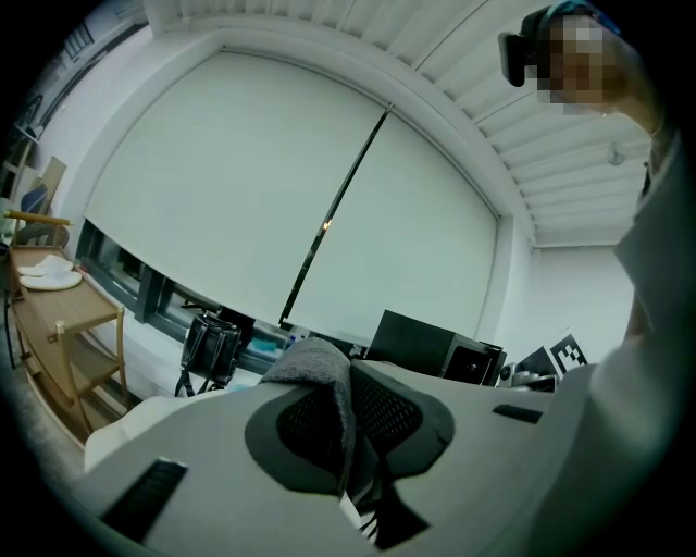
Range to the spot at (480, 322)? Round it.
138 centimeters
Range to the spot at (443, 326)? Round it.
118 centimeters
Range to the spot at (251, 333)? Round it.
105 centimeters
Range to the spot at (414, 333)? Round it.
51 centimeters
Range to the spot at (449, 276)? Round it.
118 centimeters
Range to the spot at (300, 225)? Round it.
79 centimeters
